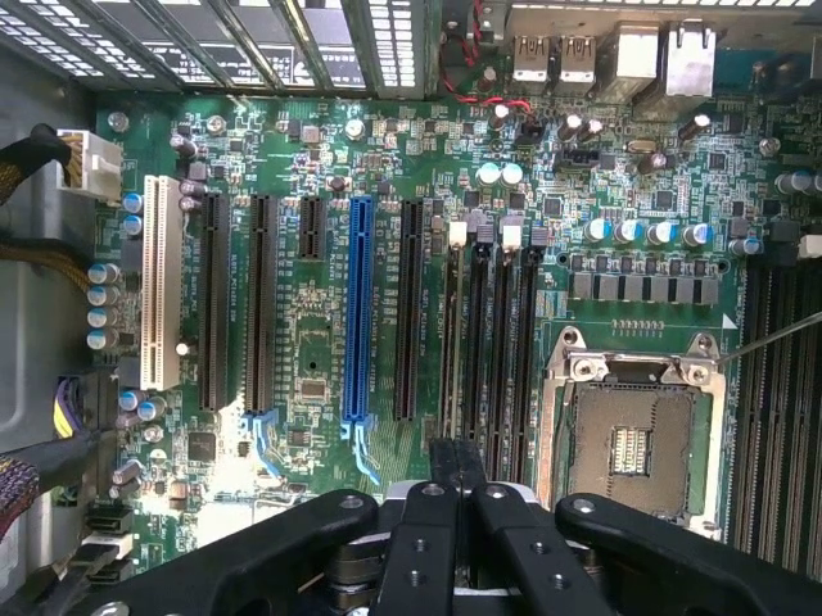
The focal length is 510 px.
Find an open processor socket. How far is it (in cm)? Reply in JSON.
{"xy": [633, 438], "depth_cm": 21.1}
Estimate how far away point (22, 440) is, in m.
0.19
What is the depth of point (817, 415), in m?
0.21
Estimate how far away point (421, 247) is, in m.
0.21
